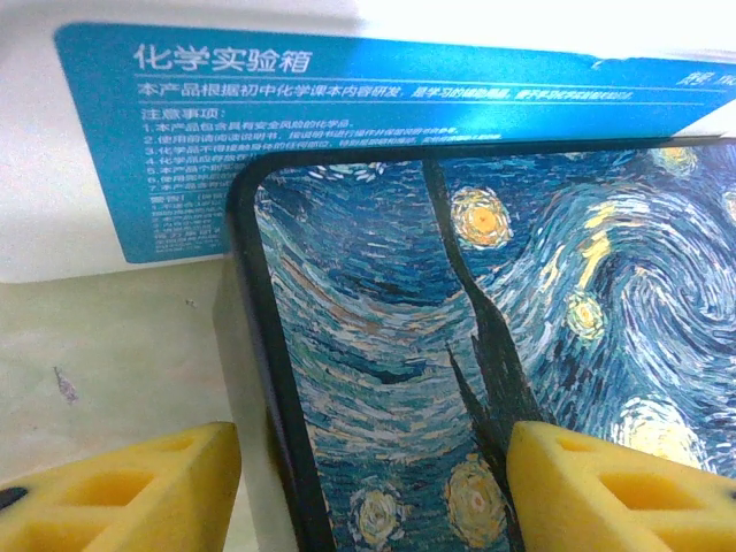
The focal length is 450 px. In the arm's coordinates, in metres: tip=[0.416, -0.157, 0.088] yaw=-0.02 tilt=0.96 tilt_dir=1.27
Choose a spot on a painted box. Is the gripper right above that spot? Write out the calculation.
Painted box: at (380, 334)
Spot straight below the gripper: (373, 416)
Offset right in the image ≈ -0.002 m
Offset up in the image ≈ 0.016 m
Image right, in the arm's axes = (cos(yaw), sin(yaw)) = (cos(-0.02), sin(-0.02)) = (1.000, -0.020)
Image up, in the arm's axes = (-sin(yaw), cos(yaw)) = (0.020, 1.000)
Move = offset right · image right + offset up · image up = -0.002 · (1.000, -0.020) + 0.016 · (0.020, 1.000) = (-0.002, 0.016) m
Goal = tip + move = (0.416, -0.157) + (-0.002, 0.016) = (0.414, -0.141) m
Distance to move = √((-0.002)² + 0.016²) = 0.016 m
Lined up (within 0.02 m)? 0.016 < 0.02, so yes
